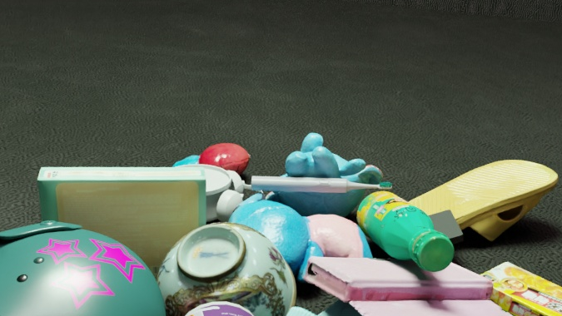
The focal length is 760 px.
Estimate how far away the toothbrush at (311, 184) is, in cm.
102.2
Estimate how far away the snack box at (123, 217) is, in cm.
93.2
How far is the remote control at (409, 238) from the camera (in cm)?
104.1
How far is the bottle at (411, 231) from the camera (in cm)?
93.5
